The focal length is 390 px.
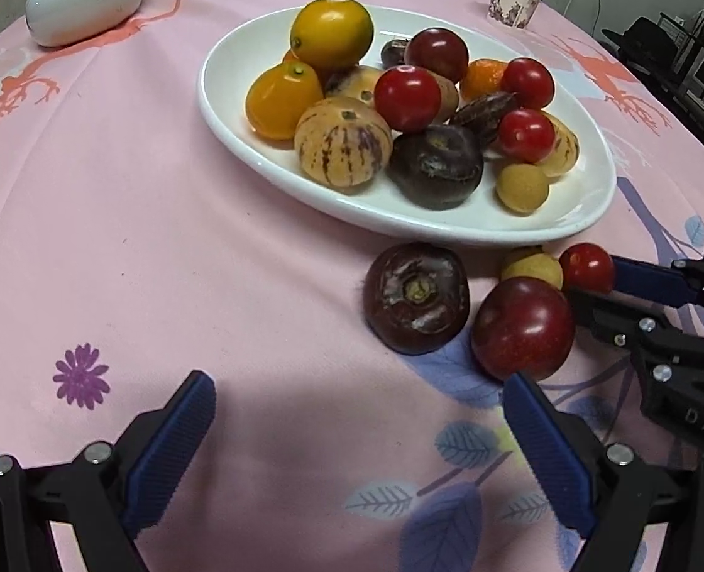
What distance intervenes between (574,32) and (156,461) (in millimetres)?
702

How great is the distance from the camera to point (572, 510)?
64mm

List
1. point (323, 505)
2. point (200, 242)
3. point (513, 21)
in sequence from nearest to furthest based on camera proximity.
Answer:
point (323, 505), point (200, 242), point (513, 21)

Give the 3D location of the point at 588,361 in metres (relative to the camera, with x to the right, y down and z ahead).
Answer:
(0.110, 0.037, 0.153)

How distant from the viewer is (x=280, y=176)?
135 millimetres

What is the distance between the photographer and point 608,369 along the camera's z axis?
152 millimetres

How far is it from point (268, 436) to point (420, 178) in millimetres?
120

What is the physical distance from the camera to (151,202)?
0.163m

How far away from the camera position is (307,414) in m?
0.127

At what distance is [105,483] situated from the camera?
64 millimetres

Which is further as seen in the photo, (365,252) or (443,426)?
(365,252)

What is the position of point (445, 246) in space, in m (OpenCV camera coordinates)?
(0.037, -0.015, 0.150)

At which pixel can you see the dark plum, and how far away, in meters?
[522, 329], 0.121 meters

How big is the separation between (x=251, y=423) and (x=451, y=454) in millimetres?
71

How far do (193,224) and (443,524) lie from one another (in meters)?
0.157

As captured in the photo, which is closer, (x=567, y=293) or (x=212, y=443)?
(x=212, y=443)

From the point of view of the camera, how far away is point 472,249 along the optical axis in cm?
17.4

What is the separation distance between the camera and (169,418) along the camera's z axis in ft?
0.287
